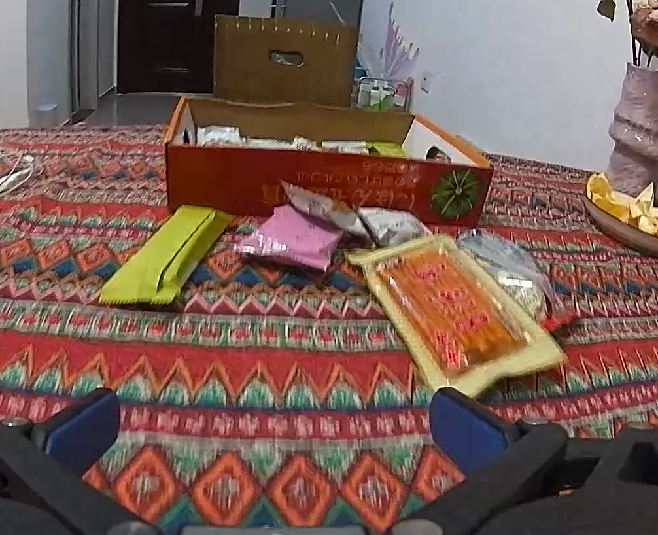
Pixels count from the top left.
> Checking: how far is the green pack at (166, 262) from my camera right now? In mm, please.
The depth of the green pack at (166, 262) is 327 mm.
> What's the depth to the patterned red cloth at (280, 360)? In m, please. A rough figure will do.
Measured from the camera, the patterned red cloth at (280, 360) is 0.29 m away.
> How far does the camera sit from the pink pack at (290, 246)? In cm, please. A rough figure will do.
The pink pack at (290, 246) is at a depth of 38 cm.
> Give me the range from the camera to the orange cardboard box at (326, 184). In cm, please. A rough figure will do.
Seen from the camera, the orange cardboard box at (326, 184) lies at a depth of 45 cm.
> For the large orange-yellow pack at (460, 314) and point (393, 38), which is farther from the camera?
Checking the large orange-yellow pack at (460, 314) against point (393, 38), the farther from the camera turns out to be point (393, 38).
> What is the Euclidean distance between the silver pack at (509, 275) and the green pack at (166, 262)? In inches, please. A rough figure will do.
Straight-line distance, the silver pack at (509, 275) to the green pack at (166, 262): 10 in.
